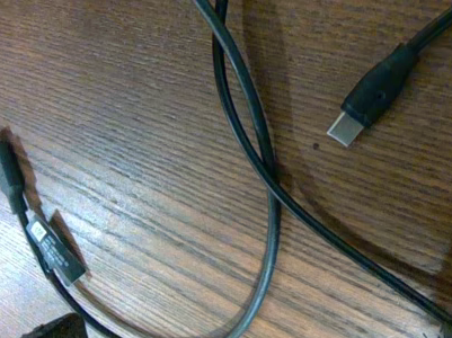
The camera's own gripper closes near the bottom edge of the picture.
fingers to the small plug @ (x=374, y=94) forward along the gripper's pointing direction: 0.026 m
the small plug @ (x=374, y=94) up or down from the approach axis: Up
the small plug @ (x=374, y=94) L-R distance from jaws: Right: 0.028 m
